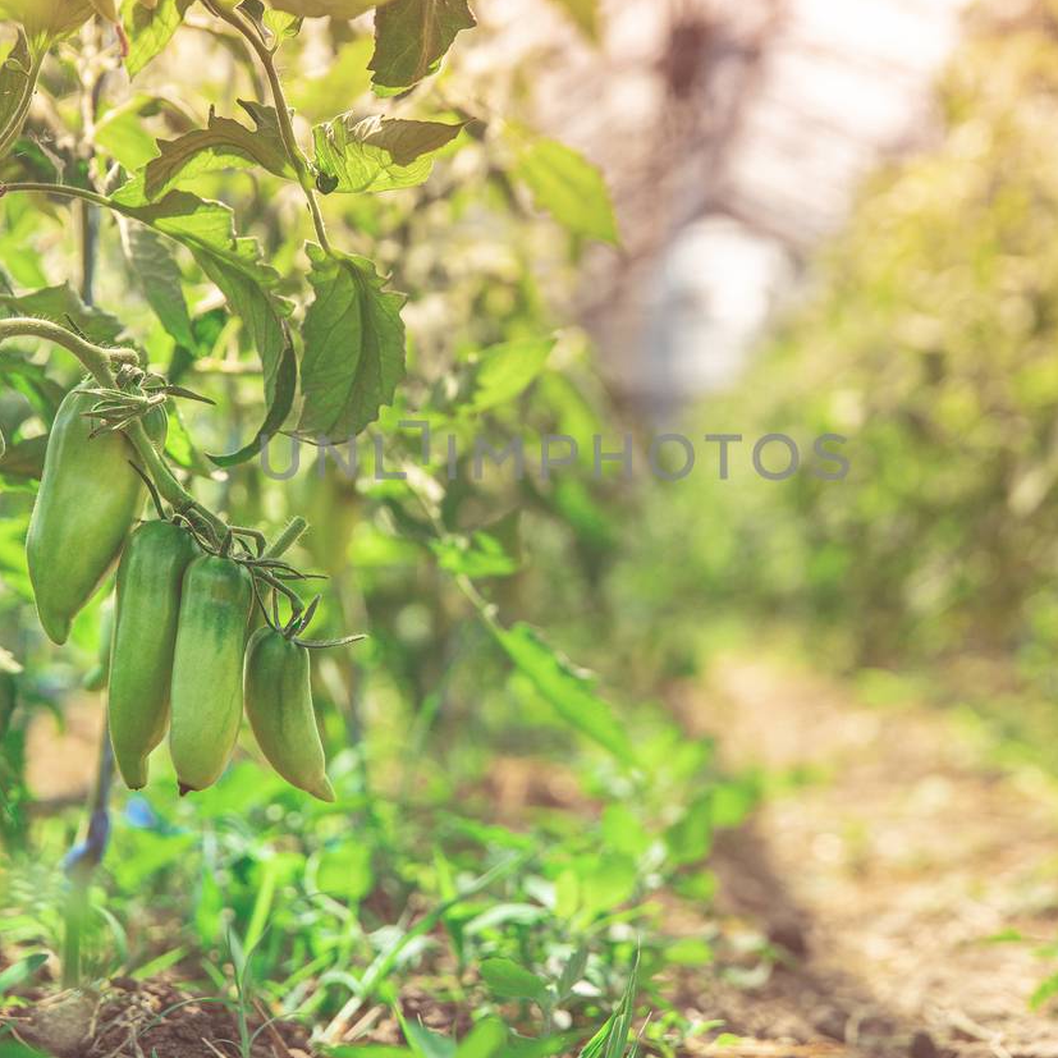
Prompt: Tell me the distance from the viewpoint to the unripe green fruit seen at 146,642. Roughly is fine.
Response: Roughly 61 centimetres

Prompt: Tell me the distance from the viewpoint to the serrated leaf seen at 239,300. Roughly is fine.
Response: Roughly 68 centimetres

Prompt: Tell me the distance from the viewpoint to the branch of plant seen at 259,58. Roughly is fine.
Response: Roughly 67 centimetres

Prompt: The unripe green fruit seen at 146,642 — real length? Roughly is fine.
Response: Roughly 9 centimetres

